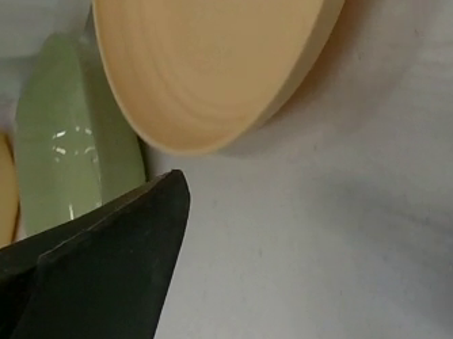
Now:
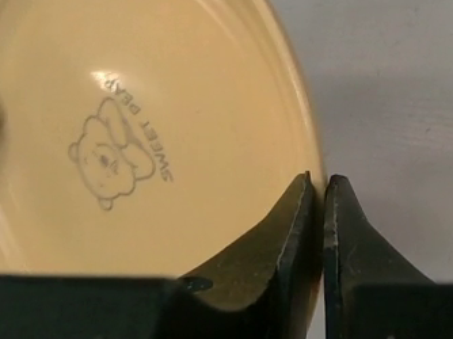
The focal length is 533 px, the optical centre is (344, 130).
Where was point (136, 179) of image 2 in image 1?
moved
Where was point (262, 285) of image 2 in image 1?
on the gripper
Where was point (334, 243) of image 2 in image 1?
on the gripper
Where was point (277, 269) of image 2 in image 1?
on the gripper
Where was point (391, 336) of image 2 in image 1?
on the gripper
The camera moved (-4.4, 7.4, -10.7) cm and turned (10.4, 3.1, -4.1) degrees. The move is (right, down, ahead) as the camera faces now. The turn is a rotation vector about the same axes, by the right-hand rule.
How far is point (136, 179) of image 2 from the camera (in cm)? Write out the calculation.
Match in image 1: it moved, so can't triangulate
Depth ≈ 19.1 cm
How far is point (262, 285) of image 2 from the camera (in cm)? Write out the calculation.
Match in image 1: it moves with the camera, so can't triangulate
Depth ≈ 7.4 cm
